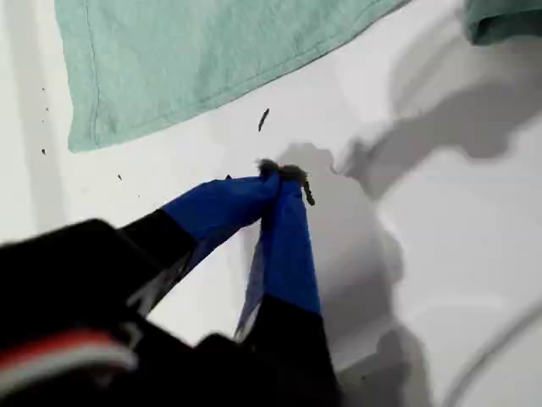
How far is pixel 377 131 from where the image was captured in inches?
7.23

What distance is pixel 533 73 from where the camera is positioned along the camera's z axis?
0.149m

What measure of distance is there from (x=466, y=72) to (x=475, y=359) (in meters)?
0.114

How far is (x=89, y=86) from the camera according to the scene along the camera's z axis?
0.255 m

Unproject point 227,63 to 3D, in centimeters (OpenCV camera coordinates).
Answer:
(-2.1, -7.2, 21.5)

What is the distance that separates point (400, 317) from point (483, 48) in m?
0.112

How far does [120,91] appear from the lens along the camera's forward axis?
24.6 centimetres

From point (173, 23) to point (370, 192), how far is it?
137 mm

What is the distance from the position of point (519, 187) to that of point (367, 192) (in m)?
0.059

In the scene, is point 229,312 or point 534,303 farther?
point 229,312

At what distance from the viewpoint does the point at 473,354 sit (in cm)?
17.1

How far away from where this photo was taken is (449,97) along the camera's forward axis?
162 mm

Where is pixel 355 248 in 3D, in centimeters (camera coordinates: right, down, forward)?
(4.0, 2.1, 19.3)

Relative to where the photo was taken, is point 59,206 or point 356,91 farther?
point 59,206

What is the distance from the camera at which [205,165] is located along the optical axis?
22.9cm

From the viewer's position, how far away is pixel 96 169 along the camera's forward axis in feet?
0.861

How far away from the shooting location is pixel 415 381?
18.3 cm

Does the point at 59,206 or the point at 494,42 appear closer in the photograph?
the point at 494,42

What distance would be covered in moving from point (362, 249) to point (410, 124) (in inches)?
2.33

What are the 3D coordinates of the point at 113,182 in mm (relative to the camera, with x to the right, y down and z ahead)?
(-96, -13, 258)

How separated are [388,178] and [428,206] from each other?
0.066 ft
